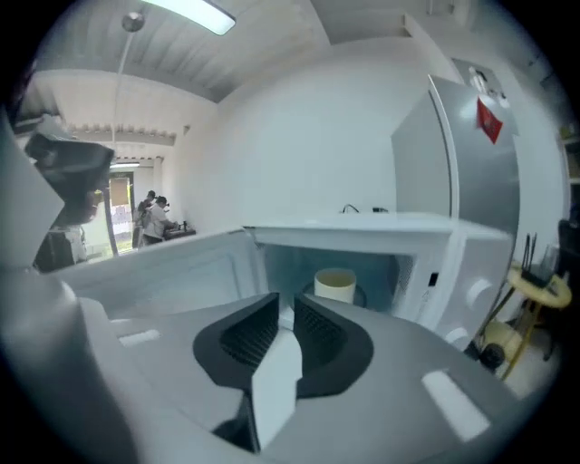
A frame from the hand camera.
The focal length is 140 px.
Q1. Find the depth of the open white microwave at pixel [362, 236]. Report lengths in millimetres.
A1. 182 mm, roughly.

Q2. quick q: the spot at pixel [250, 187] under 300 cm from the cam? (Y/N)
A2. Y

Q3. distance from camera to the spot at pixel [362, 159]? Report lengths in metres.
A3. It's about 0.919 m away.

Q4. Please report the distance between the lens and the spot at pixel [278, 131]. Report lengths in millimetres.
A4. Roughly 1189 mm.

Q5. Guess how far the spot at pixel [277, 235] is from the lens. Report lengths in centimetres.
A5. That's 24.9 cm.

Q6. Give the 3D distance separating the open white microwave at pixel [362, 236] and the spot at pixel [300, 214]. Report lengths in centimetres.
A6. ~107.3 cm

